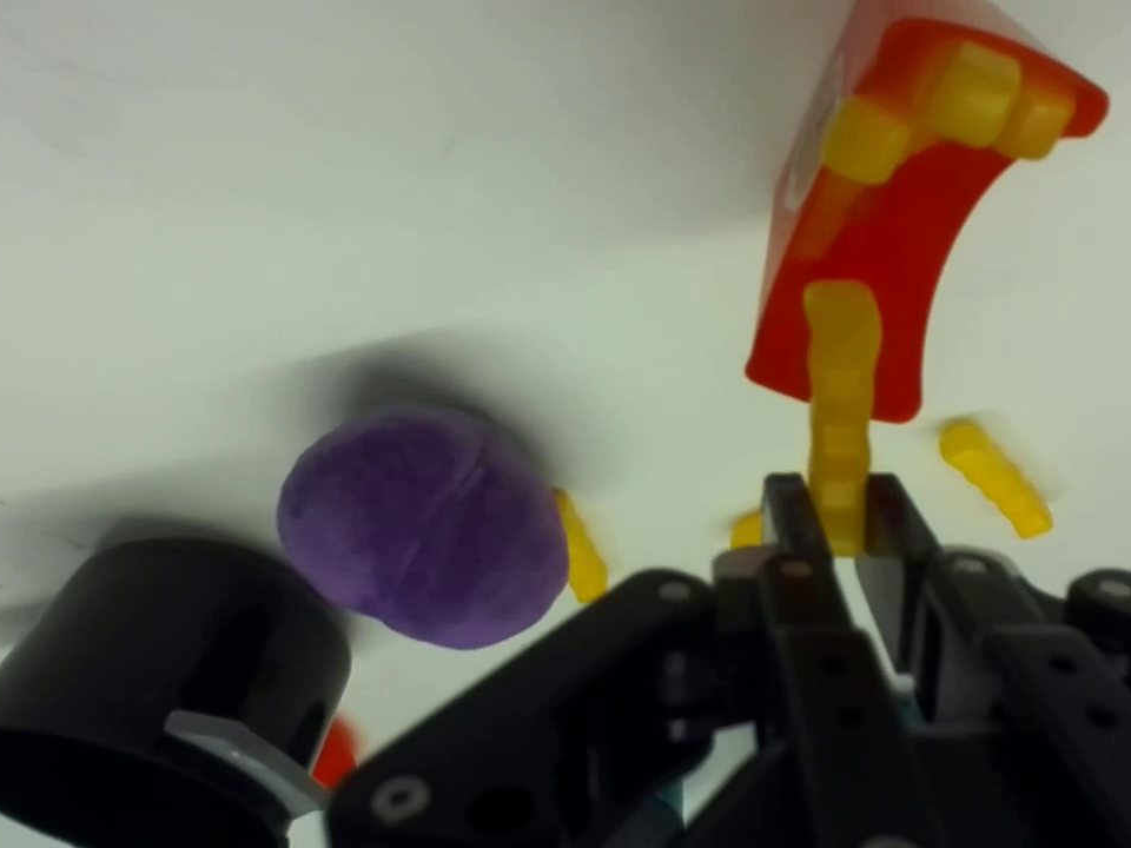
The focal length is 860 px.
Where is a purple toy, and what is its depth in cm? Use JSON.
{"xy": [418, 522], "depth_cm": 23.9}
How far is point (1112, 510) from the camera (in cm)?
30.2
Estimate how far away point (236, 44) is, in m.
0.202
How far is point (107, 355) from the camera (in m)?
0.270
